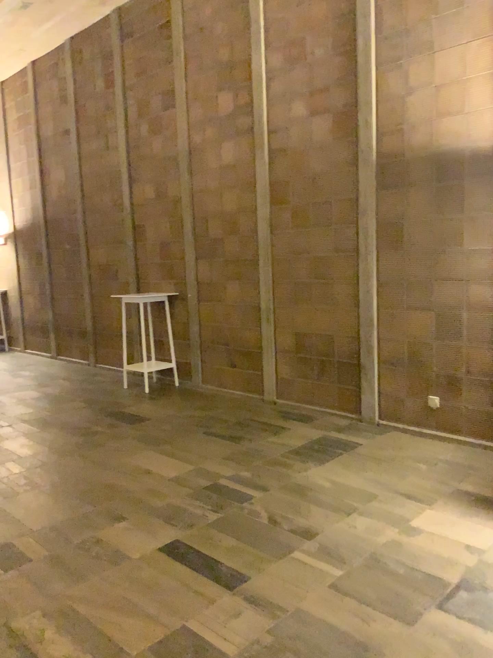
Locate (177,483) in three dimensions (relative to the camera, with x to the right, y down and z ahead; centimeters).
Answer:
(-48, 113, 380)

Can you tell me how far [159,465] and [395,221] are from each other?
2784 mm

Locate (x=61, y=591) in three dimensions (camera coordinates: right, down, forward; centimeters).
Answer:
(-88, 129, 261)

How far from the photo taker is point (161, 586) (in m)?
2.61

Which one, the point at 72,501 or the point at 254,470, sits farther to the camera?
the point at 254,470

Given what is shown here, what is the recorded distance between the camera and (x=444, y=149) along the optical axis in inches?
167

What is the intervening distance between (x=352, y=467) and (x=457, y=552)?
1.22 m

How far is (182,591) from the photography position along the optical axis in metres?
2.57

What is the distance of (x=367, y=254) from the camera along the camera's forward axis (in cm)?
483

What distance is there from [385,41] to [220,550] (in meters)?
4.07

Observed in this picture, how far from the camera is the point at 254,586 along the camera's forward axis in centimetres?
259

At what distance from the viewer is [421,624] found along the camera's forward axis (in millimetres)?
2281

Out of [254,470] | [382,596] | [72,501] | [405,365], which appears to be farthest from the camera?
[405,365]

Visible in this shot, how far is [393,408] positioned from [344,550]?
218 centimetres

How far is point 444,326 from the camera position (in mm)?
4418

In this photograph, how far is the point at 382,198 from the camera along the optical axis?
469 cm

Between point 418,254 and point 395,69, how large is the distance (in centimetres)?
152

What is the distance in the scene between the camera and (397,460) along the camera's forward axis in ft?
13.4

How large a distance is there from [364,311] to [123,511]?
2700 millimetres

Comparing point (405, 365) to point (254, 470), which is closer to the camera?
point (254, 470)

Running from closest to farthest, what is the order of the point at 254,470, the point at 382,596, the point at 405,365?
the point at 382,596 < the point at 254,470 < the point at 405,365

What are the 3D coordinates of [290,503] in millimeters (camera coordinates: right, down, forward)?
(282, 1148, 3441)
